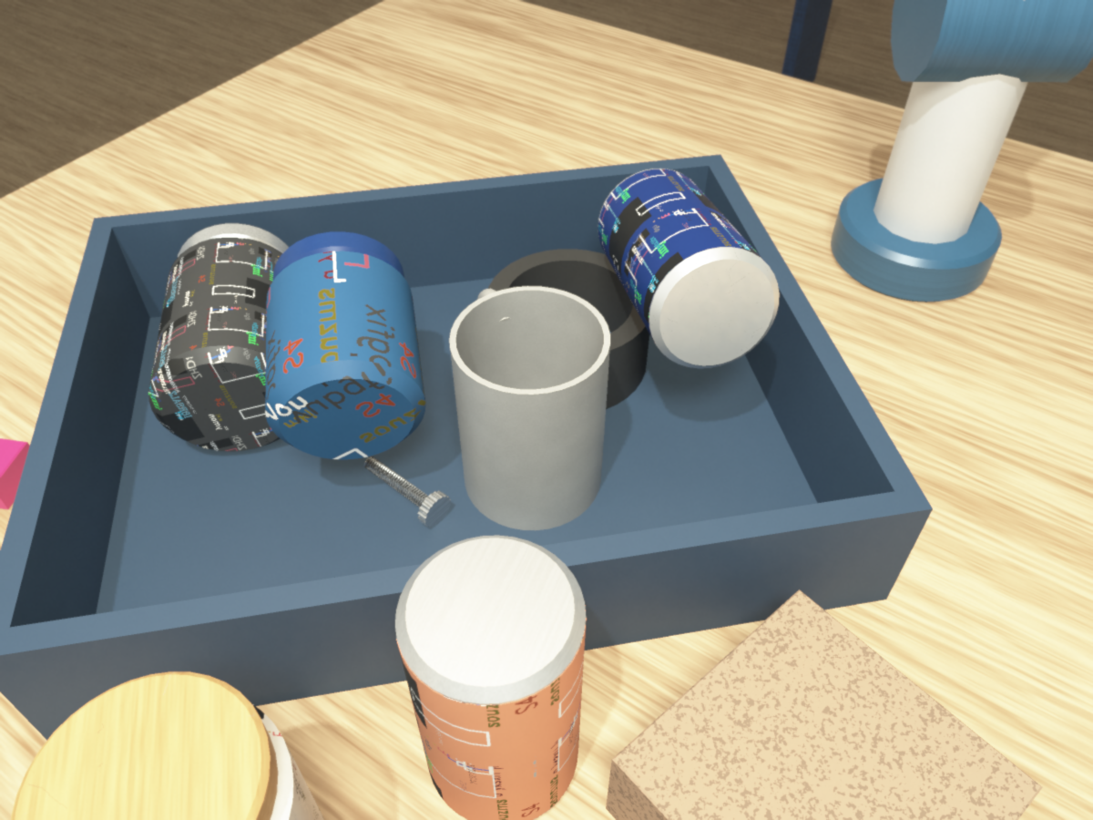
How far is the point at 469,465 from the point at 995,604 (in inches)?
10.77

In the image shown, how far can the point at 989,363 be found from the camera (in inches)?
22.36

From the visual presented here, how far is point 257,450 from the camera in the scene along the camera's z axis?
0.515 meters

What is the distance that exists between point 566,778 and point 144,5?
9.896 feet

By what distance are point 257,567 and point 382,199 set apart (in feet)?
0.789

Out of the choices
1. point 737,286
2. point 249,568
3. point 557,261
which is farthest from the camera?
point 557,261

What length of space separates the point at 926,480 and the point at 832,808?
231 mm

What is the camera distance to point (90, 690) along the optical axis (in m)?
0.377

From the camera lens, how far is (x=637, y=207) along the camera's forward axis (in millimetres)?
485

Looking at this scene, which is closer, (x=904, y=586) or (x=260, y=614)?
(x=260, y=614)

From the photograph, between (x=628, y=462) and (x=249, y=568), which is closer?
(x=249, y=568)

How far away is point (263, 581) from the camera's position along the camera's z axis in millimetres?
455

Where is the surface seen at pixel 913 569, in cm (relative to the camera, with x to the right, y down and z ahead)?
(18.9, 8.2, 46.2)

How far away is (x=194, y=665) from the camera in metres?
0.378

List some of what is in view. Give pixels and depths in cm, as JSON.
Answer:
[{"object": "jar", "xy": [216, 340], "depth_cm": 46.1}, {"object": "bolt", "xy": [427, 505], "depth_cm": 46.5}]

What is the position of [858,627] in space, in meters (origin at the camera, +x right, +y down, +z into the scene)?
(0.153, 0.106, 0.440)

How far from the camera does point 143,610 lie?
36.1cm

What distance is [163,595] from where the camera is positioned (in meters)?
0.449
